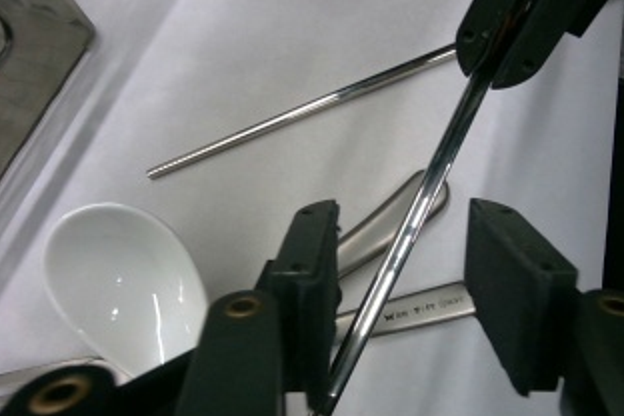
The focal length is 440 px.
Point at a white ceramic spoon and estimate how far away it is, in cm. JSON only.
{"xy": [125, 287], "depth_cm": 13.4}
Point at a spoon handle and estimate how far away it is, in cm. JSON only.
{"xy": [367, 241], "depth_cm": 16.7}
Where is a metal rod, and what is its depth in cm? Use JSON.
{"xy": [443, 55], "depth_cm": 20.2}
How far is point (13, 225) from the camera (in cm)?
17.2
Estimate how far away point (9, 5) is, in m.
0.16
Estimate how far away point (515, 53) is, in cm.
10.6
